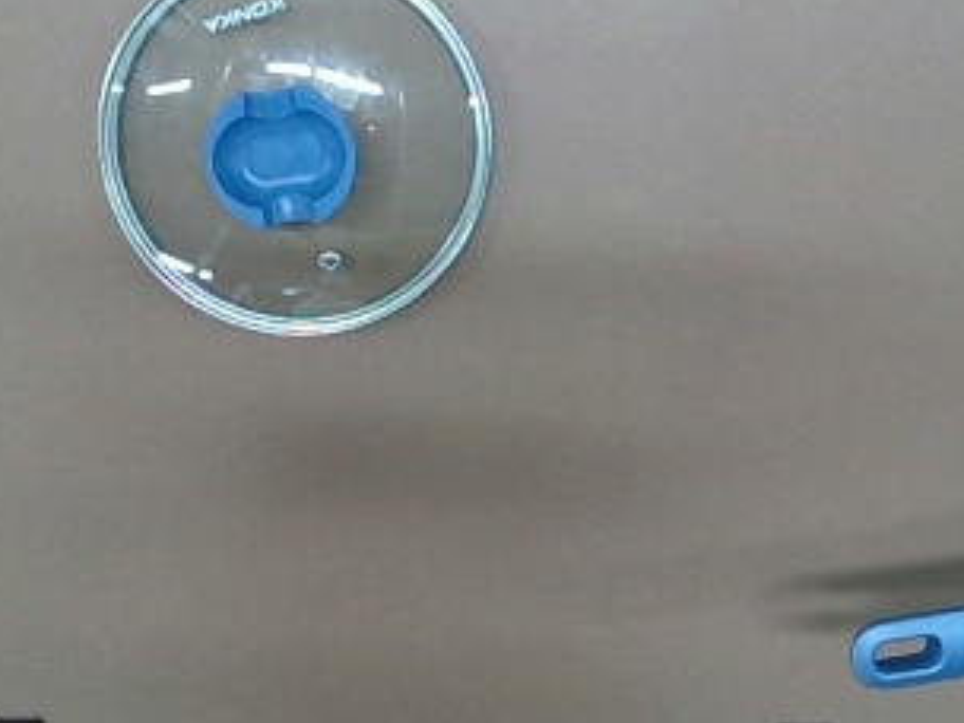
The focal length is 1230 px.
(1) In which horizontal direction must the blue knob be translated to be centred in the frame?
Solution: Right.
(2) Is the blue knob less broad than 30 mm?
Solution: No.
